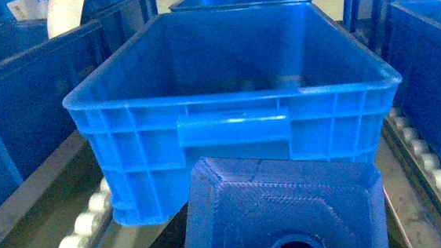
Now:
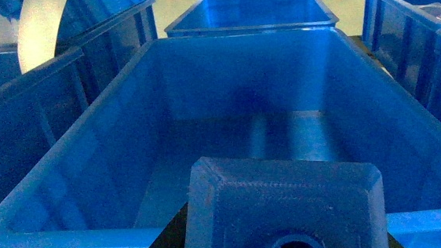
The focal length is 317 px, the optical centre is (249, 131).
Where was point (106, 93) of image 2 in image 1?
[127, 44]
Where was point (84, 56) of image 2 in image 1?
[101, 28]
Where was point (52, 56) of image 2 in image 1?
[78, 25]
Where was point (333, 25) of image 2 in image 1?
[309, 1]
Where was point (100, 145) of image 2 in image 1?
[125, 77]
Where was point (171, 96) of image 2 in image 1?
[174, 62]
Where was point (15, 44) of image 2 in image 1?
[42, 18]
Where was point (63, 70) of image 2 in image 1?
[86, 37]
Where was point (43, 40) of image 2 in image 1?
[70, 12]
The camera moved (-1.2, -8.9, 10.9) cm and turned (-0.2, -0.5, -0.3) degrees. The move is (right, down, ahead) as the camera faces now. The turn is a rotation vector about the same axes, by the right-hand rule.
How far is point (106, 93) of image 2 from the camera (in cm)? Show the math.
Match in image 1: (127, 44)
Lens distortion: small
Corrected for the turn = (127, 44) rotated by (0.2, 0.5, 0.3) degrees = (131, 42)
Parallax in y = 42 - 93 = -51 px
Pixels from centre = 42 - 131 = -89 px
Depth = (focal length * move down - pixels from centre * move ahead) / parallax = (317 * (-8.9) - (-89) * 10.9) / (-51) = (-2821.3 - (-970.1)) / (-51) = -1851.2 / (-51) = 36.3 cm
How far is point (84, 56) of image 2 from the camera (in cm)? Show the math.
Match in image 1: (101, 28)
Lens distortion: small
Corrected for the turn = (101, 28) rotated by (0.2, 0.5, 0.3) degrees = (105, 26)
Parallax in y = 26 - 56 = -30 px
Pixels from centre = 26 - 131 = -105 px
Depth = (focal length * move down - pixels from centre * move ahead) / parallax = (317 * (-8.9) - (-105) * 10.9) / (-30) = (-2821.3 - (-1144.5)) / (-30) = -1676.8 / (-30) = 55.9 cm
